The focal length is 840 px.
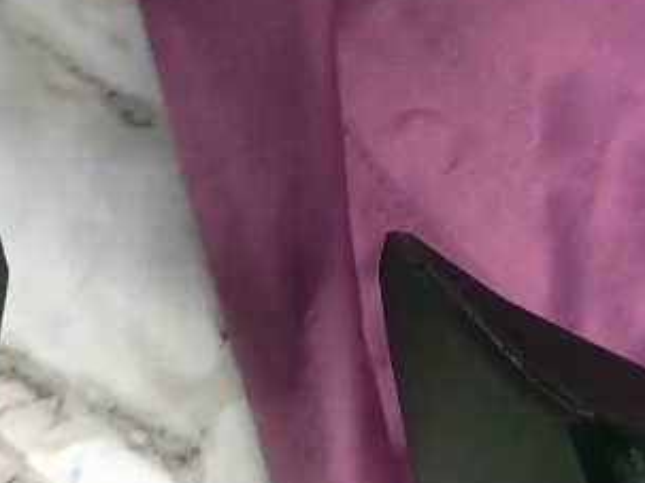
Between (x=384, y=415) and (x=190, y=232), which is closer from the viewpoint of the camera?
(x=190, y=232)

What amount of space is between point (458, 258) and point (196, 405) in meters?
0.075

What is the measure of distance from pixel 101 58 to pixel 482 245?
0.095 meters

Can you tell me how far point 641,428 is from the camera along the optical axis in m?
0.068

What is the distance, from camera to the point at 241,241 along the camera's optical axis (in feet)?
0.612

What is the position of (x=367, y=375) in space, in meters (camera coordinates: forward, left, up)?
(0.200, -0.010, -0.030)

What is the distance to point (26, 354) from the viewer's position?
20.4 centimetres

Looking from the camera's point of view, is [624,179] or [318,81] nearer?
[318,81]

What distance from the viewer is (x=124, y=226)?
0.187 meters

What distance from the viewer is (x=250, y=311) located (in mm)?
196

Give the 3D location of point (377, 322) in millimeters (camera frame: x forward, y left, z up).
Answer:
(205, -13, -19)

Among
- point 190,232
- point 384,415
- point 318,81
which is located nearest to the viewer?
point 318,81

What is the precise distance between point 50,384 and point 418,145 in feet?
0.357

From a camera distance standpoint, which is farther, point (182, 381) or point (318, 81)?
point (182, 381)

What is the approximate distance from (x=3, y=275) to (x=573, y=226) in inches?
4.89

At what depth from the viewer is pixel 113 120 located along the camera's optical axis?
0.571ft

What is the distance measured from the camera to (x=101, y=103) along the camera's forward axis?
0.172 metres

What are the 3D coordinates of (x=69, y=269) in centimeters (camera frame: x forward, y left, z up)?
(19.2, 5.9, -0.7)

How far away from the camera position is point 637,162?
18.8 centimetres

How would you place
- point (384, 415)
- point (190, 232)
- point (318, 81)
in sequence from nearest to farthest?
point (318, 81)
point (190, 232)
point (384, 415)

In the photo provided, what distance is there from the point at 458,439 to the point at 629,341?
0.127 metres

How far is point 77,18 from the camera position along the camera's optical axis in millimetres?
162

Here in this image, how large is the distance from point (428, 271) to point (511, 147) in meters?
0.069
